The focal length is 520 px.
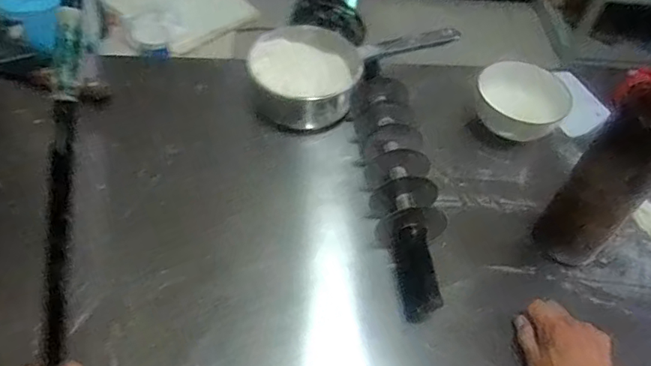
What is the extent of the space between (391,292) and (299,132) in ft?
1.077

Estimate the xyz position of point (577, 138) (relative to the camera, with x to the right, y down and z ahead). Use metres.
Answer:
(0.390, -0.069, 0.800)

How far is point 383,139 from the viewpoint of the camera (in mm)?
717

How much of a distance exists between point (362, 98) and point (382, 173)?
0.480 feet

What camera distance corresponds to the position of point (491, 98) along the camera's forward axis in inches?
29.63

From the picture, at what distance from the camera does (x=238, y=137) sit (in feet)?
2.776

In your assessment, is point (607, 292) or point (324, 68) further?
point (324, 68)

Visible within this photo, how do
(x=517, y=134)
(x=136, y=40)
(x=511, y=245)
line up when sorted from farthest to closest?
(x=136, y=40) > (x=517, y=134) > (x=511, y=245)

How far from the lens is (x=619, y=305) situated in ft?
2.067

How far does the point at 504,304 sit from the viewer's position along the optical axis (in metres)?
0.612

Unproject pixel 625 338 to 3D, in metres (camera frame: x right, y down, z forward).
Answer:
(0.347, 0.180, 0.596)

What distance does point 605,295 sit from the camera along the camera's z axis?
63.6 centimetres

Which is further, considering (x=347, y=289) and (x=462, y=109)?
(x=462, y=109)

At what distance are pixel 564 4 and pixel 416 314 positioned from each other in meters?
2.167

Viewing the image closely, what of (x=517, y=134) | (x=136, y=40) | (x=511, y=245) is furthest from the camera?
(x=136, y=40)

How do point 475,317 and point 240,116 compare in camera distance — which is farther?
point 240,116

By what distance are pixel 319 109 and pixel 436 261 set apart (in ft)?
0.930

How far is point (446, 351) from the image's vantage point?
0.567m

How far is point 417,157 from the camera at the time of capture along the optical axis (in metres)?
0.675

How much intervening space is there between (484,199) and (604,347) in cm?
24.1

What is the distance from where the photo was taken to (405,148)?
27.44 inches

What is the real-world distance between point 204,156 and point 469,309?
45.9 centimetres

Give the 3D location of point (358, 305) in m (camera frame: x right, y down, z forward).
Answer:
(0.040, 0.148, 0.621)
